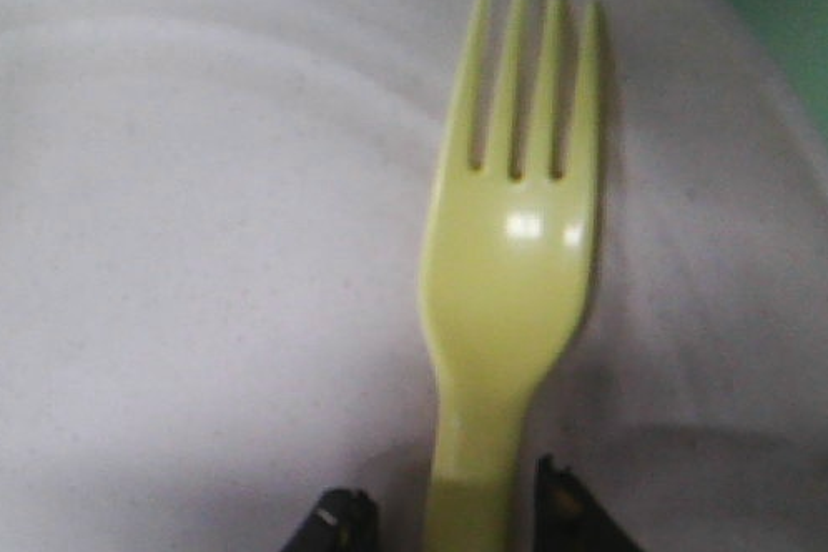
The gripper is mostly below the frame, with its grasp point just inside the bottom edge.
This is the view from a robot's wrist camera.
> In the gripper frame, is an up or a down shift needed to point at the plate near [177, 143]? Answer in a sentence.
In the tool frame, pointing straight at the plate near [177, 143] requires the gripper to move up.
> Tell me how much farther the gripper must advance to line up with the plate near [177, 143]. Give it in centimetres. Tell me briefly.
Approximately 3 cm.
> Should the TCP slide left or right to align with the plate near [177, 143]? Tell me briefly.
Easy: left.
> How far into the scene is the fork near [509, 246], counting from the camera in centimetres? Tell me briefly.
12 cm, roughly.
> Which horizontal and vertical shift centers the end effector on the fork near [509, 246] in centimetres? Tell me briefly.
1 cm to the right and 4 cm up, roughly.
